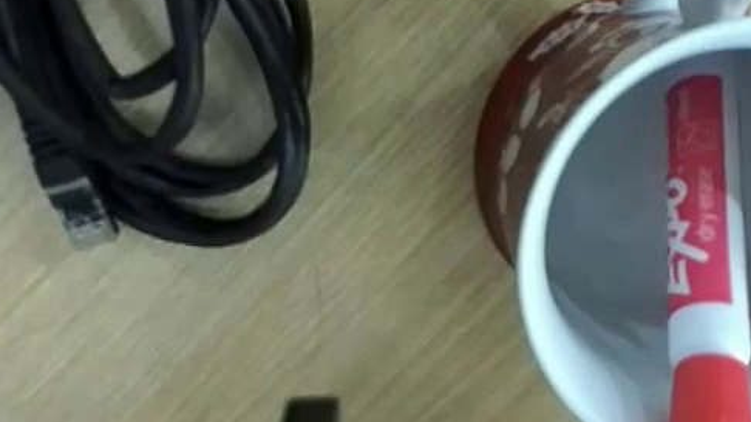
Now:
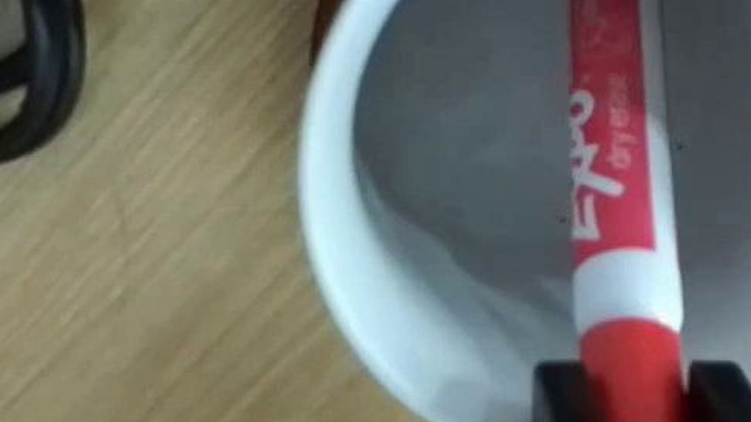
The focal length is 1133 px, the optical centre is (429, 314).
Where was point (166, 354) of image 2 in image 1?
[346, 396]
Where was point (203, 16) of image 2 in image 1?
[390, 128]
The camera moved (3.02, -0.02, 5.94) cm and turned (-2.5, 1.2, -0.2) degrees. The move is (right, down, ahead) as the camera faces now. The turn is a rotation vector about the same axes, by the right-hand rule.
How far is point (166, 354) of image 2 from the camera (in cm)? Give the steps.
In image 1: (346, 396)
Lens distortion: small
With the camera's turn undone = (346, 396) rotated by (2.5, -1.2, 0.2) degrees = (322, 346)
Disparity in x = 322 - 166 = 156 px
Pixels from centre = 322 - 429 = -107 px
Depth = (focal length × move right - pixels from centre × move ahead) / disparity = (1133 × 3.02 - (-107) × 5.94) / 156 = (3421.66 - (-635.58)) / 156 = 4057.24 / 156 = 26.0 cm
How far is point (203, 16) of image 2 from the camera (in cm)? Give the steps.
In image 1: (390, 128)
Lens distortion: small
With the camera's turn undone = (390, 128) rotated by (2.5, -1.2, 0.2) degrees = (367, 76)
Disparity in x = 367 - 203 = 164 px
Pixels from centre = 367 - 429 = -62 px
Depth = (focal length × move right - pixels from centre × move ahead) / disparity = (1133 × 3.02 - (-62) × 5.94) / 164 = (3421.66 - (-368.28)) / 164 = 3789.94 / 164 = 23.1 cm
